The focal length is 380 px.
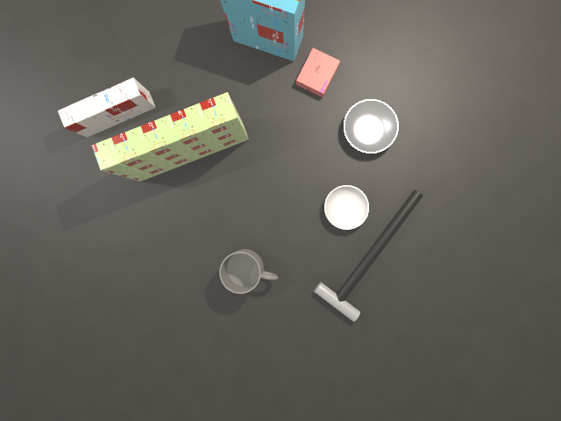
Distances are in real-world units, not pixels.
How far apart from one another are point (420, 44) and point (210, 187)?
1.940 feet

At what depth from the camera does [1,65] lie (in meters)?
0.912

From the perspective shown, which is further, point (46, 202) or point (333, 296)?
point (46, 202)

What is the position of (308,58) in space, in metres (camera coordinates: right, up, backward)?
(0.063, 0.346, -0.861)

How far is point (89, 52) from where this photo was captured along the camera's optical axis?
0.906 m

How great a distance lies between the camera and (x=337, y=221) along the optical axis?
863 millimetres

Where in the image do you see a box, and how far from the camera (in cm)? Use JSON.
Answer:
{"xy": [107, 108], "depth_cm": 80.6}

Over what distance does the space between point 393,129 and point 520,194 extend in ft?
1.067

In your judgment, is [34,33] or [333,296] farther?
[34,33]

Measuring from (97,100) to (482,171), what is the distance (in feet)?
2.852

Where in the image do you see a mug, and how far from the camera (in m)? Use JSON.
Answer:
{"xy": [243, 271], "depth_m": 0.873}

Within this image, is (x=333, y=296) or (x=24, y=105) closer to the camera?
(x=333, y=296)

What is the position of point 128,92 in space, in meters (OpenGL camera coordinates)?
(-0.325, 0.252, -0.806)

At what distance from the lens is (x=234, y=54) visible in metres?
0.894

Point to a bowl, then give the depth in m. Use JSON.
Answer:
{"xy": [371, 125], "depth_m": 0.874}

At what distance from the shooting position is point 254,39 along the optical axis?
0.848m

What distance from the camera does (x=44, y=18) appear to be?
0.912m

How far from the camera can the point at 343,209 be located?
2.853ft

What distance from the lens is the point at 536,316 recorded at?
2.794 ft

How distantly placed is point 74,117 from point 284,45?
480 millimetres
